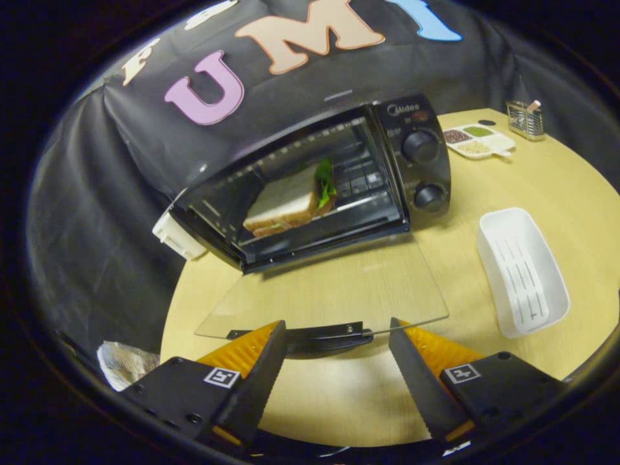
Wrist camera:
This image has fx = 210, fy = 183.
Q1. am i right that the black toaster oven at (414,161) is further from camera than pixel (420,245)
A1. Nope

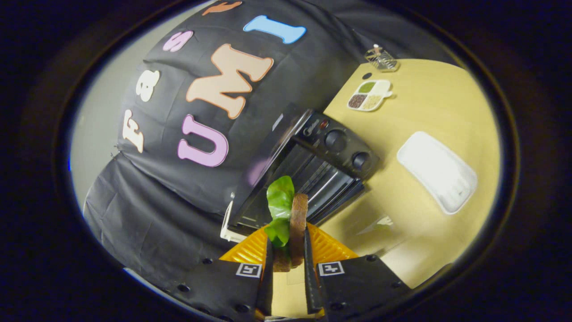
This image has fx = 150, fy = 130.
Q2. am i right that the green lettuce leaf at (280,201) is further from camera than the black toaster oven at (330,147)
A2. Nope

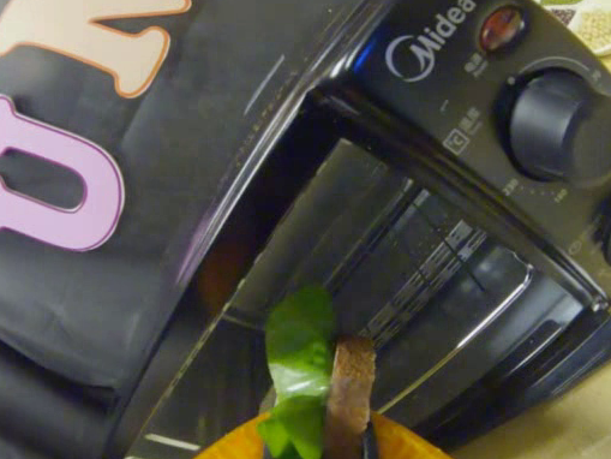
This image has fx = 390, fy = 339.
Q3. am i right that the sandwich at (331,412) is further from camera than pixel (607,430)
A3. Nope

